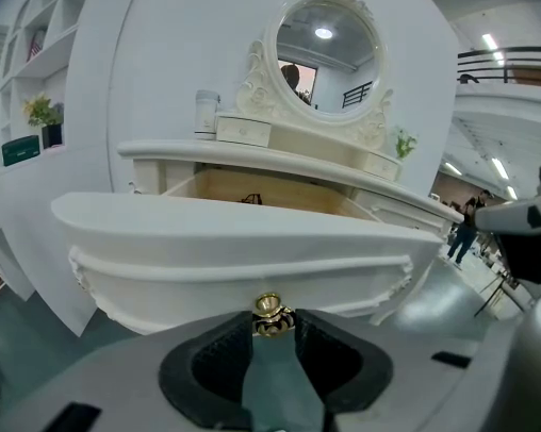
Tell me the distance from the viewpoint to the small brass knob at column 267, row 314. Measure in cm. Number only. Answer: 9.5
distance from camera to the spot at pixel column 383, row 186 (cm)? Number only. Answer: 30.0
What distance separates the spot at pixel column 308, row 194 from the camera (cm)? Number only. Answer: 38.6
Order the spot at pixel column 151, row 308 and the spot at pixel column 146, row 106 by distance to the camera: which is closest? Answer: spot at pixel column 151, row 308
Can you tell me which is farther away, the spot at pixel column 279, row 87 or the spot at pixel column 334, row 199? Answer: spot at pixel column 279, row 87
